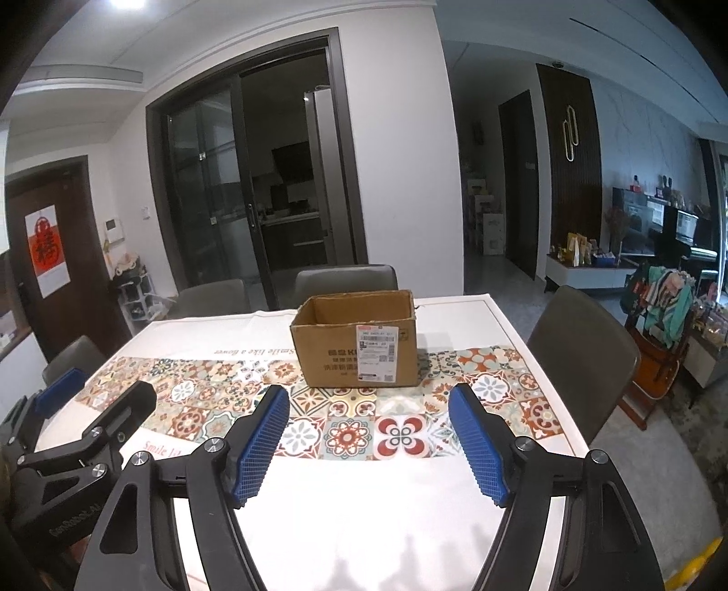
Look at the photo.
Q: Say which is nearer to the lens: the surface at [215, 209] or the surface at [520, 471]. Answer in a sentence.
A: The surface at [215, 209] and the surface at [520, 471] differ in depth, and the closer of them is the surface at [520, 471].
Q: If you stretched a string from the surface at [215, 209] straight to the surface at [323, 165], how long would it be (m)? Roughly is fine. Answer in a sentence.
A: The distance from the surface at [215, 209] to the surface at [323, 165] is 0.8m.
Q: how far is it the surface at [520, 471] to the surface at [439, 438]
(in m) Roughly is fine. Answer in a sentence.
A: Going straight from the surface at [520, 471] to the surface at [439, 438] covers 0.4m.
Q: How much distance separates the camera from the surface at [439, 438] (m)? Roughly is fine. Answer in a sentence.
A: The surface at [439, 438] appears at a camera distance of 0.4m.
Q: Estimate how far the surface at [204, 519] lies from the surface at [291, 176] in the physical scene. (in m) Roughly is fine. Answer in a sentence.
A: A straight line from the surface at [291, 176] to the surface at [204, 519] would be 4.0m long.
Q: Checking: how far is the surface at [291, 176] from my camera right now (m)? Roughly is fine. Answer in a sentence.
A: The distance between the lens and the surface at [291, 176] is 3.4m.
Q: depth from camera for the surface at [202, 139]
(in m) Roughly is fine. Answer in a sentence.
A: In this image, the depth of the surface at [202, 139] is roughly 1.4m.
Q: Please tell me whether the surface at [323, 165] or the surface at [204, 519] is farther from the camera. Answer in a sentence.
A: From the camera's viewpoint, the farther of the surface at [323, 165] and the surface at [204, 519] is the surface at [323, 165].
